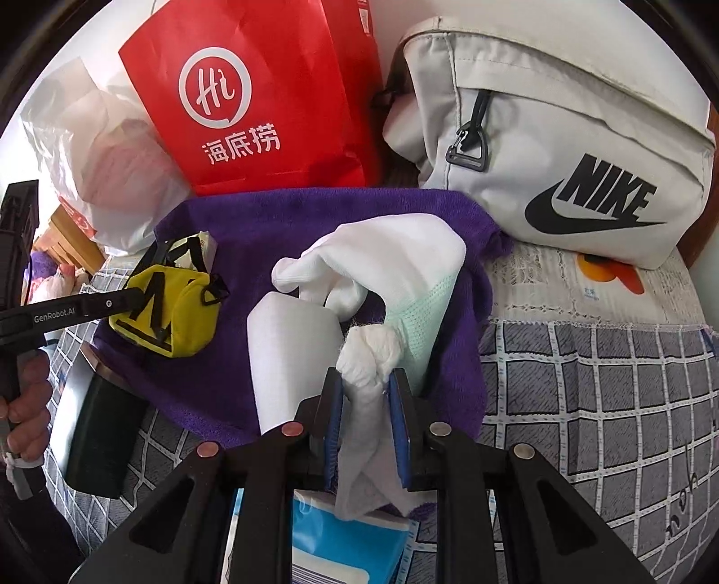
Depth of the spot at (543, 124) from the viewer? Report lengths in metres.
0.126 metres

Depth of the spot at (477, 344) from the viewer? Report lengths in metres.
0.140 metres

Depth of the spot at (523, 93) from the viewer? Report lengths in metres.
0.119 metres

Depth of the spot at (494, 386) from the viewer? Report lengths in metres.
0.150 metres

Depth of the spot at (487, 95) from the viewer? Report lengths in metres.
0.134 metres

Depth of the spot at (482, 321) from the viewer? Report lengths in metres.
0.162 metres

